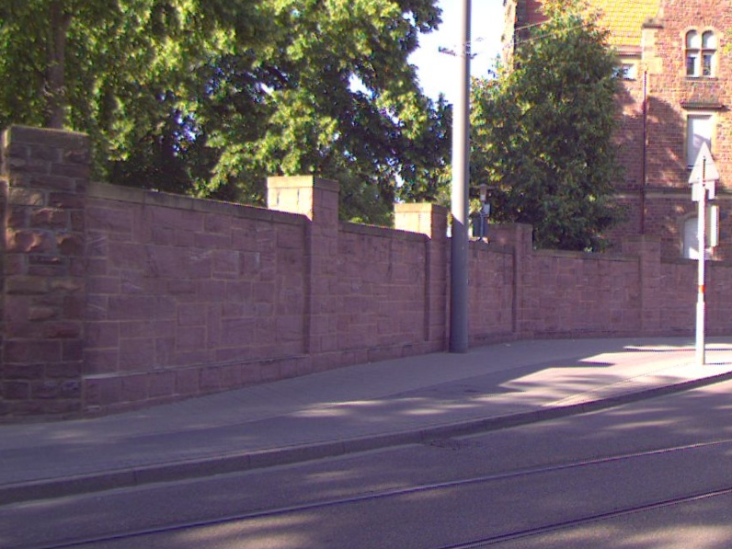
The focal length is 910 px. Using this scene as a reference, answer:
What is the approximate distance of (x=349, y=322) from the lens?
14370 millimetres

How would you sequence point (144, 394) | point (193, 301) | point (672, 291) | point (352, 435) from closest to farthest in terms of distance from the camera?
point (352, 435) → point (144, 394) → point (193, 301) → point (672, 291)

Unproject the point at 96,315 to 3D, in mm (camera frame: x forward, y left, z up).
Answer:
(9655, 2732, -407)

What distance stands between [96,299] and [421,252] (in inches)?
313

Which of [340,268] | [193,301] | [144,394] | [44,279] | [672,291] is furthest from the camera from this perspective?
[672,291]

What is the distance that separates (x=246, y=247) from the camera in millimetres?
11915

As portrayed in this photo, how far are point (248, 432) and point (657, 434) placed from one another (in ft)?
13.3

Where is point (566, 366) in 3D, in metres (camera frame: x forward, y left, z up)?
(14.01, -3.17, -1.40)

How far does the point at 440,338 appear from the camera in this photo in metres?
17.2

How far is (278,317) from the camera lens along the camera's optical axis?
12614 millimetres

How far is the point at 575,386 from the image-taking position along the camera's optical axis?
39.1 ft

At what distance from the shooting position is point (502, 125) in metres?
25.9

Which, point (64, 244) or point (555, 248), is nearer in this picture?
point (64, 244)

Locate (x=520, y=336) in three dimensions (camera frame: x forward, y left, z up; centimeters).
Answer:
(2010, -351, -132)

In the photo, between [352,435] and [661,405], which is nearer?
[352,435]

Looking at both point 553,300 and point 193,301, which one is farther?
point 553,300

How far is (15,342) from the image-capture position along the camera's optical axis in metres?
9.18

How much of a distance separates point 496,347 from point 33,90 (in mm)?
12081

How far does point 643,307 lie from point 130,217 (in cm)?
1688

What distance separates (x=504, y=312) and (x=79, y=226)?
12.8 meters

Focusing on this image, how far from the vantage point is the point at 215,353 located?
11.4 m

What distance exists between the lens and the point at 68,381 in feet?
30.9

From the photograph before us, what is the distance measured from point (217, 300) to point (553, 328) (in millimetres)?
12201
